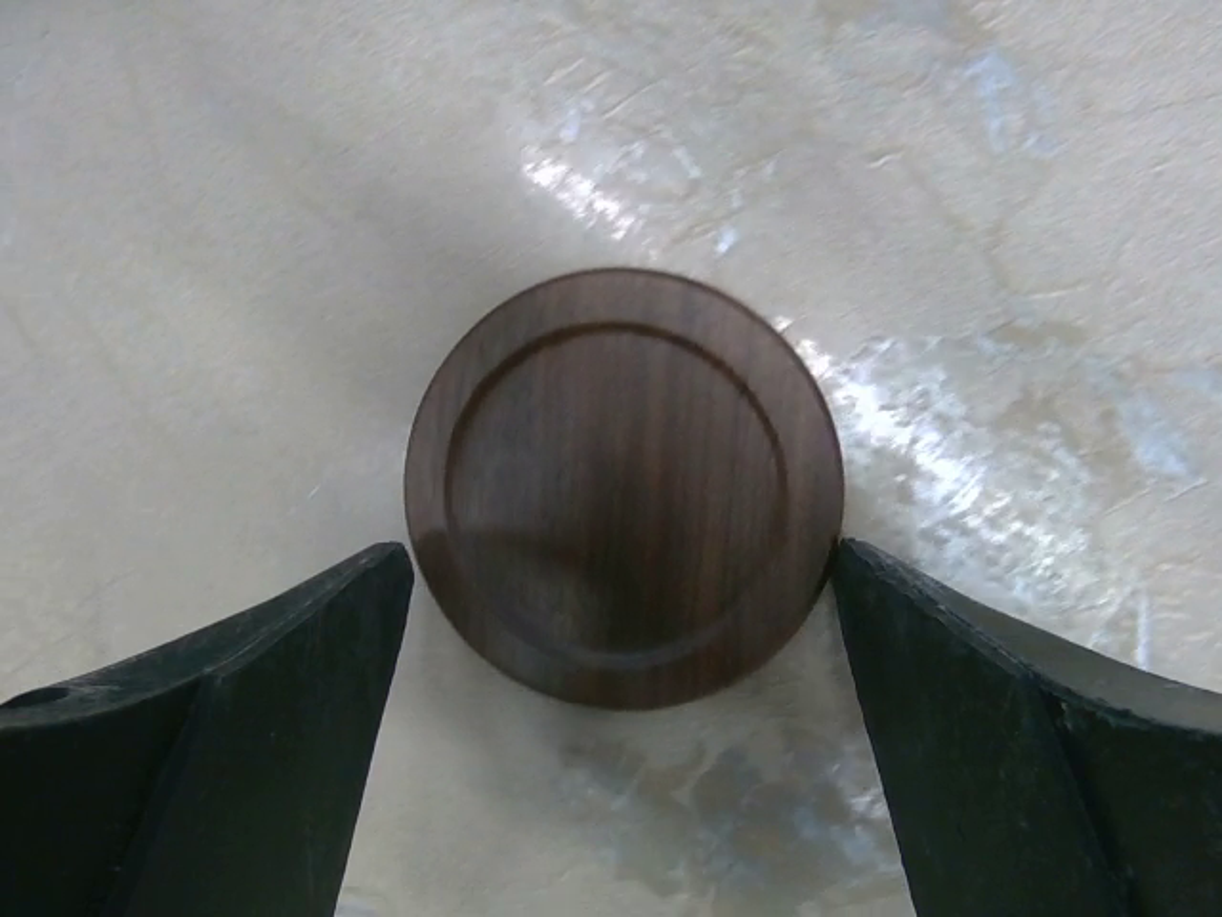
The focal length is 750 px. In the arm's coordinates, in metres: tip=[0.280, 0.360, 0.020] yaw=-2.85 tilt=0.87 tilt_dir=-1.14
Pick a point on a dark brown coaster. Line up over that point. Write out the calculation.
Dark brown coaster: at (623, 488)
Spot straight below the gripper: (621, 558)
Gap right in the image ≈ 0.001 m
Gap up in the image ≈ 0.013 m
Image right, in the arm's axes = (cos(yaw), sin(yaw)) = (cos(-2.85), sin(-2.85)) = (-0.958, -0.287)
Image up, in the arm's axes = (-sin(yaw), cos(yaw)) = (0.287, -0.958)
Move = gap right · image right + gap up · image up = 0.001 · (-0.958, -0.287) + 0.013 · (0.287, -0.958) = (0.003, -0.013) m
New position = tip + move = (0.280, 0.360) + (0.003, -0.013) = (0.283, 0.347) m
Length of the move = √(0.003² + (-0.013)²) = 0.013 m
Lined up to begin with (within 0.02 m)? 0.013 < 0.02, so yes
